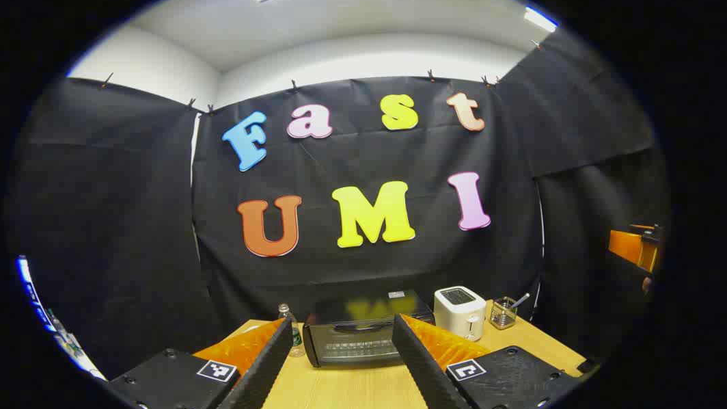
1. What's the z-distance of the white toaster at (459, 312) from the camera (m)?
0.453 meters
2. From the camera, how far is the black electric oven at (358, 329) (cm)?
40.8 centimeters
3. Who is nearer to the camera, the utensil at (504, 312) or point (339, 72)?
the utensil at (504, 312)
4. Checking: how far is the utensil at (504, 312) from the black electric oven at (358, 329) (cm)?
46.6 centimeters
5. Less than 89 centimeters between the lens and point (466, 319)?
yep
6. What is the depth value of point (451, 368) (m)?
0.061 meters
